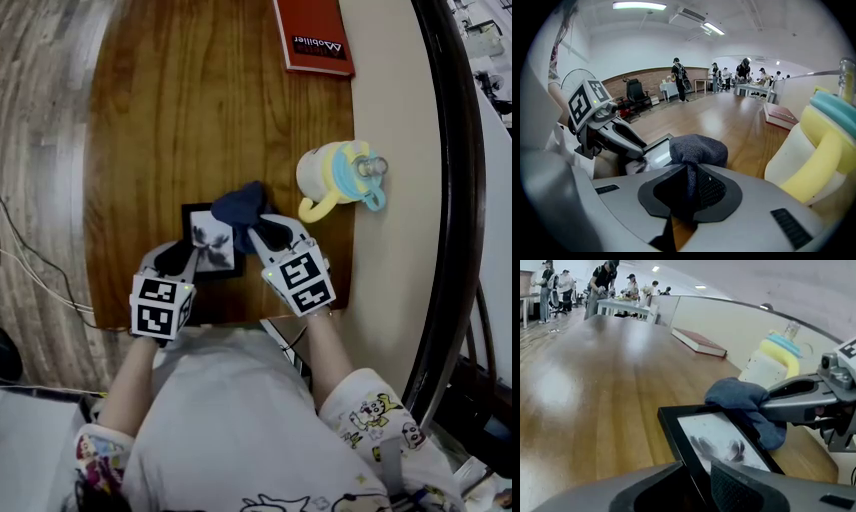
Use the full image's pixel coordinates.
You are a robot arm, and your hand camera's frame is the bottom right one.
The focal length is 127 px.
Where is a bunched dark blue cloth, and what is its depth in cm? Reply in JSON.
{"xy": [747, 403], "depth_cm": 14.9}
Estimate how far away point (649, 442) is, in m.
0.12
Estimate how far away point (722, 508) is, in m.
0.09
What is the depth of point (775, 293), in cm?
330.1
